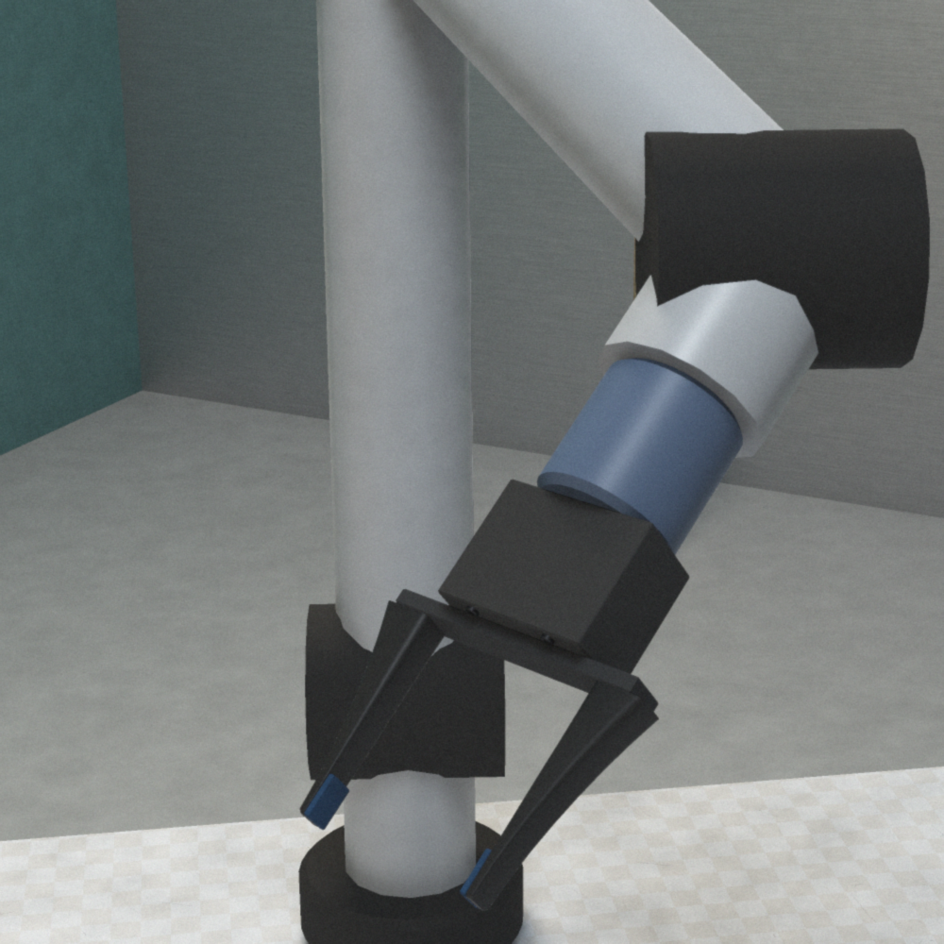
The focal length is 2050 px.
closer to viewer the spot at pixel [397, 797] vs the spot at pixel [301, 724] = spot at pixel [397, 797]
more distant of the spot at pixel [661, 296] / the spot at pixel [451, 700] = spot at pixel [451, 700]
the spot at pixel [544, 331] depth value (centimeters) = 358.4
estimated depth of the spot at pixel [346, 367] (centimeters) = 92.8
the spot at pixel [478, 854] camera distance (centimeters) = 103.8
